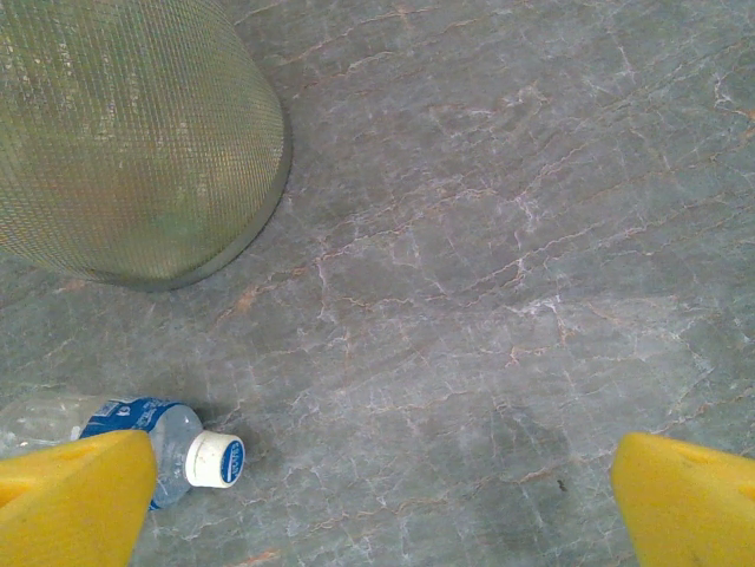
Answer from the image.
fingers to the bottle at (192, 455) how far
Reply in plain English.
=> Distance from the claw tips to the bottle at (192, 455) is estimated at 21.6 centimeters.
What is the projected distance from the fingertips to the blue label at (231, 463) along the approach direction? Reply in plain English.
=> Along the gripper's pointing direction, the blue label at (231, 463) lies ahead of the fingertips by 13.1 centimeters.
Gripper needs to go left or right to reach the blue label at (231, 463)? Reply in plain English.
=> With respect to the fingers, the blue label at (231, 463) is located on the left.
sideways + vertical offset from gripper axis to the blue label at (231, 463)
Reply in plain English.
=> The alignment correction needed for the blue label at (231, 463) in the gripper's frame is 9.1 centimeters left and 14.8 centimeters down.
